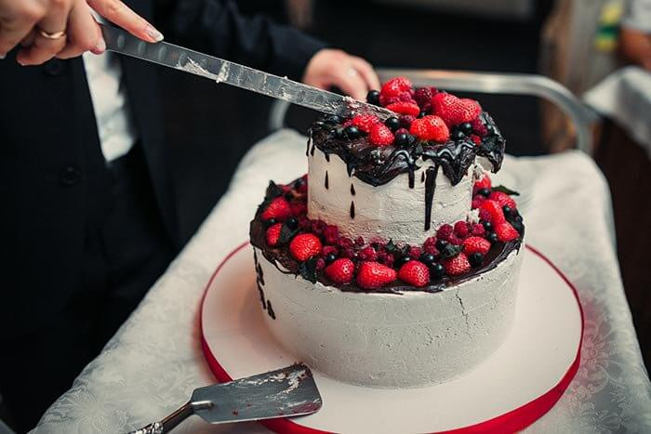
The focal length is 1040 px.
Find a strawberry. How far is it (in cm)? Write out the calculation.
Pixel: (455, 109)
Edge pixels: (431, 103), (480, 112)
Span in pixels = √((480 − 431)² + (112 − 103)²) = 50 px
Physical span ≈ 4.5 cm
Distance from the camera = focal length × physical span ÷ span in pixels = 1040 × 4.5 ÷ 50 = 93.6 cm
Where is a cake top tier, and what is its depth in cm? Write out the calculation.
Pixel: (410, 135)
Edge pixels: (312, 138), (499, 133)
Span in pixels = √((499 − 312)² + (138 − 133)²) = 187 px
Physical span ≈ 16.9 cm
Distance from the camera = focal length × physical span ÷ span in pixels = 1040 × 16.9 ÷ 187 = 94.0 cm
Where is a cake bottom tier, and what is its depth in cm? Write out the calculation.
Pixel: (391, 325)
Edge pixels: (269, 325), (511, 325)
Span in pixels = 511 − 269 = 242 px
Physical span ≈ 22.0 cm
Distance from the camera = focal length × physical span ÷ span in pixels = 1040 × 22.0 ÷ 242 = 94.5 cm
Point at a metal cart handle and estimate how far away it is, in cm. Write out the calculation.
Pixel: (486, 87)
Edge pixels: (277, 101), (592, 115)
Span in pixels = √((592 − 277)² + (115 − 101)²) = 315 px
Physical span ≈ 41.5 cm
Distance from the camera = focal length × physical span ÷ span in pixels = 1040 × 41.5 ÷ 315 = 137.0 cm
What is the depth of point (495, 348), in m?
0.982
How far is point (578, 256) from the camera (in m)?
1.114
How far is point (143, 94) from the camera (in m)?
1.176
